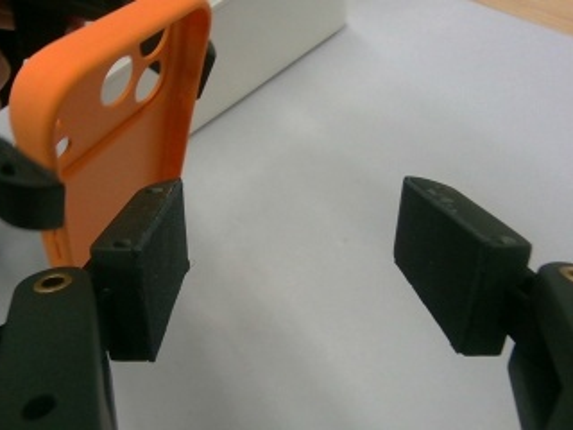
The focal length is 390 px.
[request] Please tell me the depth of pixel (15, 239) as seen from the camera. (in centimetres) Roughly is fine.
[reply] 33
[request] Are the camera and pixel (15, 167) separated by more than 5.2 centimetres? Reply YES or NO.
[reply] YES.
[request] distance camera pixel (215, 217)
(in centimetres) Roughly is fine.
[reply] 30
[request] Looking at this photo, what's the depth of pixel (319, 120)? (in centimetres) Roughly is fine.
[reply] 33
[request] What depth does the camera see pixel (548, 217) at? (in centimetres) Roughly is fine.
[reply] 25
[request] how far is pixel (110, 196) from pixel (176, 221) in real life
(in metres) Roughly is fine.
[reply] 0.06
